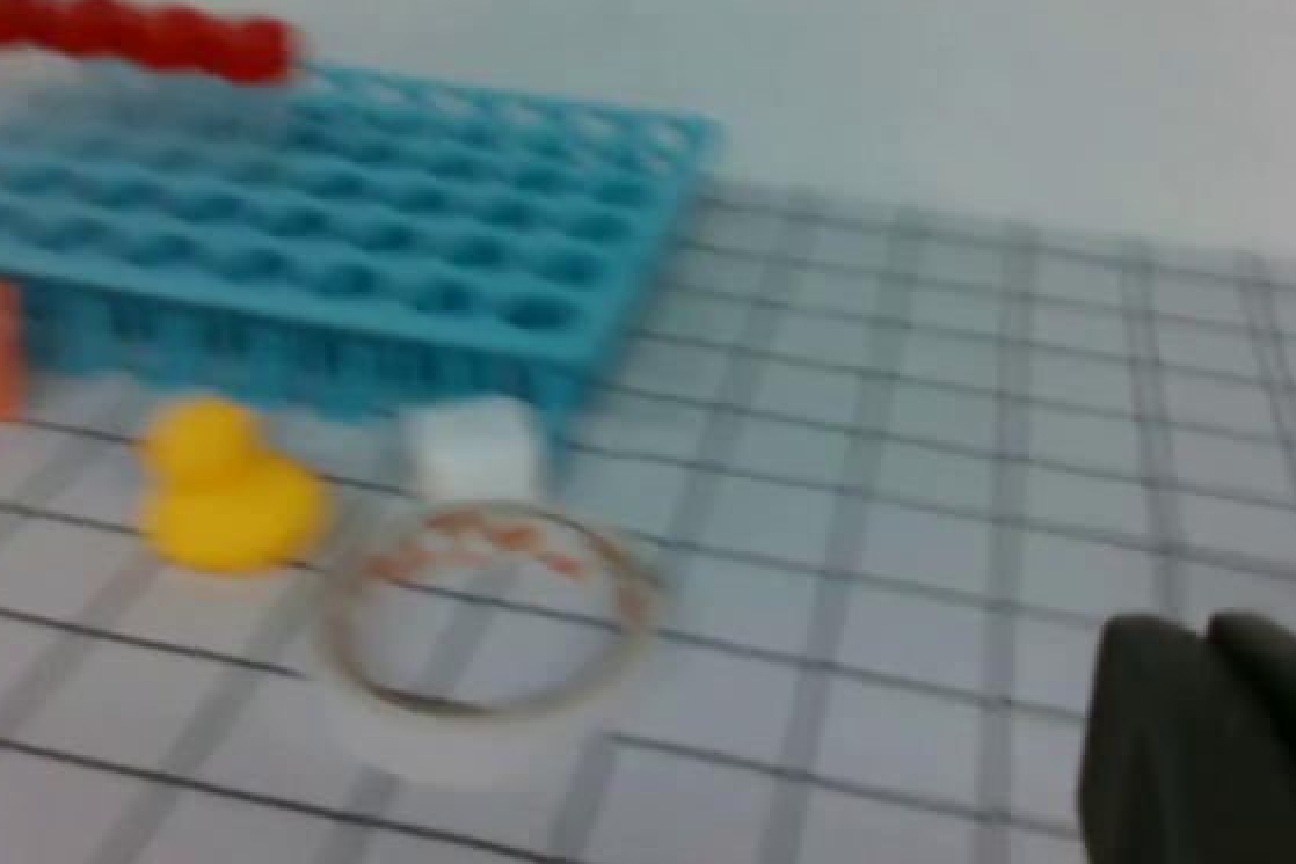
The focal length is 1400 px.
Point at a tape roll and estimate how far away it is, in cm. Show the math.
Pixel: (437, 740)
Edge pixels: (318, 625), (640, 661)
Size in pixels = √((640 - 318)² + (661 - 625)²) = 324 px
True size ≈ 8.0 cm
Depth = focal length × true size / size in pixels = 1400 × 8.0 / 324 = 34.6 cm
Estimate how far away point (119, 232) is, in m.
0.460
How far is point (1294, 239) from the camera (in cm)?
59.5
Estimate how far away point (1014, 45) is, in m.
0.582
